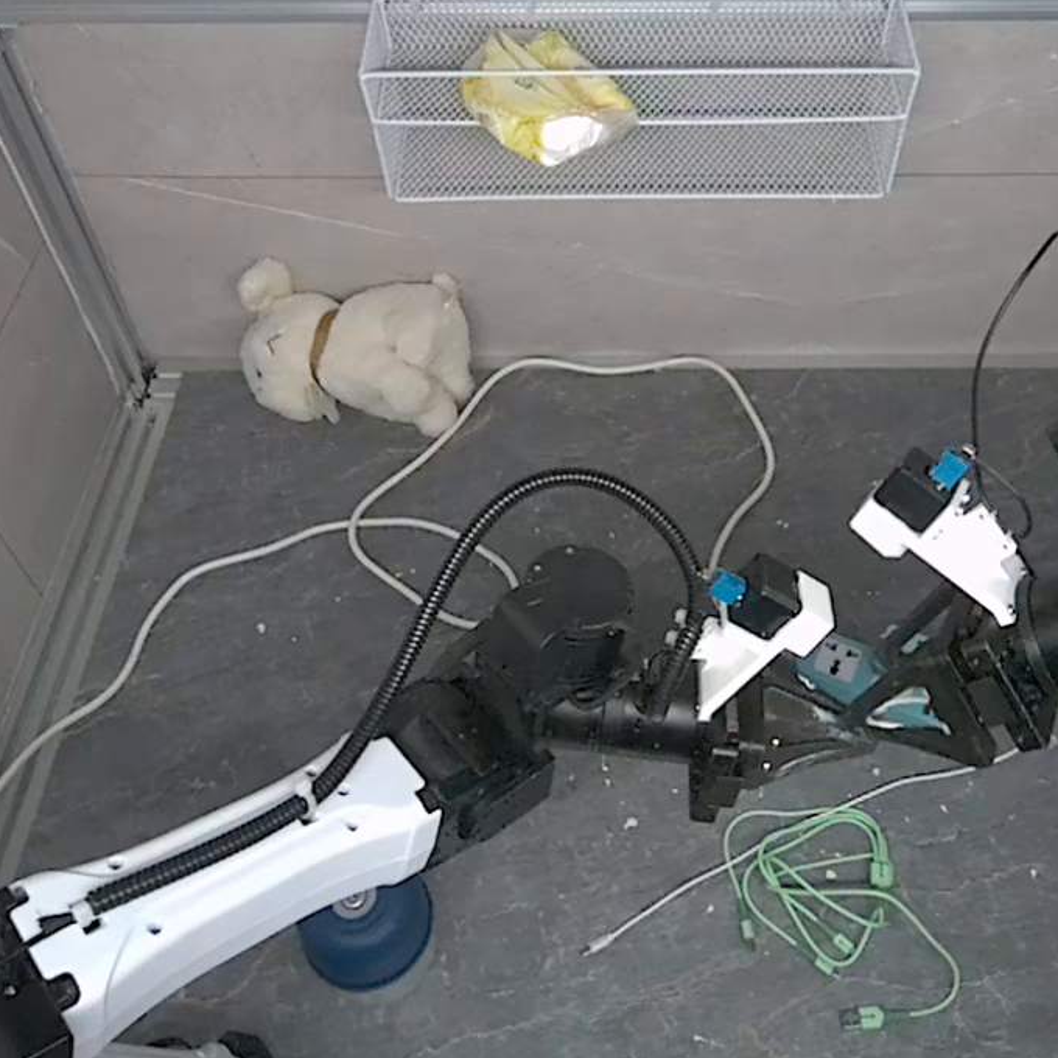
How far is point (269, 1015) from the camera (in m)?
0.819
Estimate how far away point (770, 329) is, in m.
1.227
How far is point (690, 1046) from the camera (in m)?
0.807
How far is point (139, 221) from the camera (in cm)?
113.1
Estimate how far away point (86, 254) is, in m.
1.135
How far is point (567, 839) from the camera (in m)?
0.899
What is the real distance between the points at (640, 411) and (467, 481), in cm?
19.7
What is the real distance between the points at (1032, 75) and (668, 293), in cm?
40.4
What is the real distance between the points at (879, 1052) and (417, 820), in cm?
46.3
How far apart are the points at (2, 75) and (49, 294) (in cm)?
21.6
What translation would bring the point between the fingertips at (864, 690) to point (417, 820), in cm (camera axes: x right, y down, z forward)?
-23.2, 4.1, -10.2
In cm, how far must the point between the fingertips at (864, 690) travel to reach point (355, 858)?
28.8
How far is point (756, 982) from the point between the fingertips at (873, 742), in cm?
29.6
